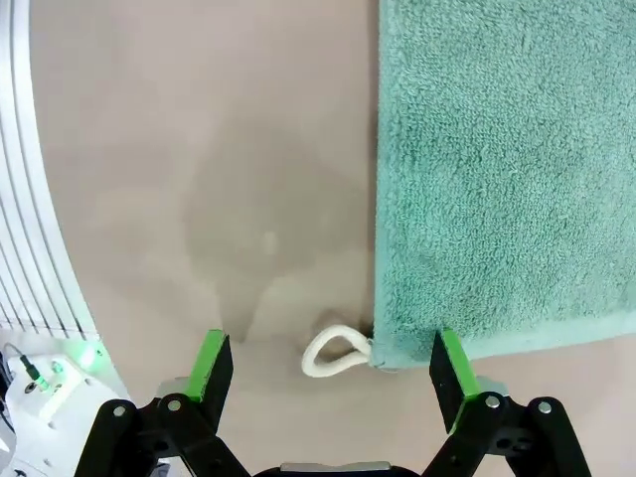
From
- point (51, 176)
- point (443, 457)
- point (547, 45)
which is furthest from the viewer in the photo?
point (51, 176)

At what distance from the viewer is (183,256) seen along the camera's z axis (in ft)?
0.441

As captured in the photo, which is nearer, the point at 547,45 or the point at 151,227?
the point at 547,45

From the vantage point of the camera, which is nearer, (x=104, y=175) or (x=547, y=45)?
(x=547, y=45)

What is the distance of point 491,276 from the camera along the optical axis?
13.3 cm

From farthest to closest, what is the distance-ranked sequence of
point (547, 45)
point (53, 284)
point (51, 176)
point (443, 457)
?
point (53, 284), point (51, 176), point (547, 45), point (443, 457)

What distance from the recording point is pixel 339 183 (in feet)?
0.395

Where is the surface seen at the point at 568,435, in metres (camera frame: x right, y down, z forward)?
(0.067, 0.051, 0.070)

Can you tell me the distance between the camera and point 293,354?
0.154 meters

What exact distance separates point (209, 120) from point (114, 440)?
101 mm

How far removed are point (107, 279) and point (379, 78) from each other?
137 mm

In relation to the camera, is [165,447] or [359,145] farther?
[359,145]

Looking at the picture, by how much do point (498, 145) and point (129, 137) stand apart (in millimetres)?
131

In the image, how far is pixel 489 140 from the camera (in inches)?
4.36

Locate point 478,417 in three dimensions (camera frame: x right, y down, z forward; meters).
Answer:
(0.043, 0.047, 0.084)

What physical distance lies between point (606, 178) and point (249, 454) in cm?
23.9

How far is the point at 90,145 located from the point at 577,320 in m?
0.231

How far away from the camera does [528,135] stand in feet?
0.359

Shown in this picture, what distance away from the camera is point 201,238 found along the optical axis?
131 mm

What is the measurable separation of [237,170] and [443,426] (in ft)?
0.563

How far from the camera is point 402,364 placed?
0.154 metres

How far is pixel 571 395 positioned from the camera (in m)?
0.170

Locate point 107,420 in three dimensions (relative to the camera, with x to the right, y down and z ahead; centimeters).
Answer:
(-5.8, 4.8, 7.9)
